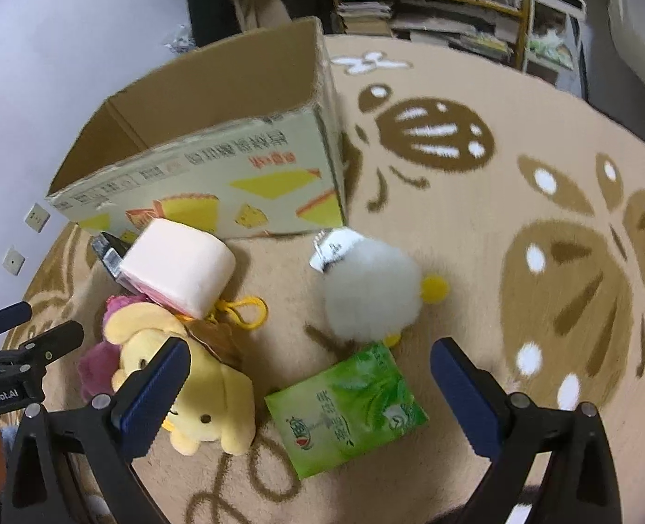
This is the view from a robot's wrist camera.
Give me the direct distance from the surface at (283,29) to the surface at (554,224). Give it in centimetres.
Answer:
About 27.7 cm apart.
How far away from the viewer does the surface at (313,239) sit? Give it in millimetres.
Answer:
It's about 215 mm away.
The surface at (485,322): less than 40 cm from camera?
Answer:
Yes
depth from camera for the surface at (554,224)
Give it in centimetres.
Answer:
Close to 18.0 cm.
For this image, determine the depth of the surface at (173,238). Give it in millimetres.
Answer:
176 mm, roughly.
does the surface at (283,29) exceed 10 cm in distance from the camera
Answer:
Yes
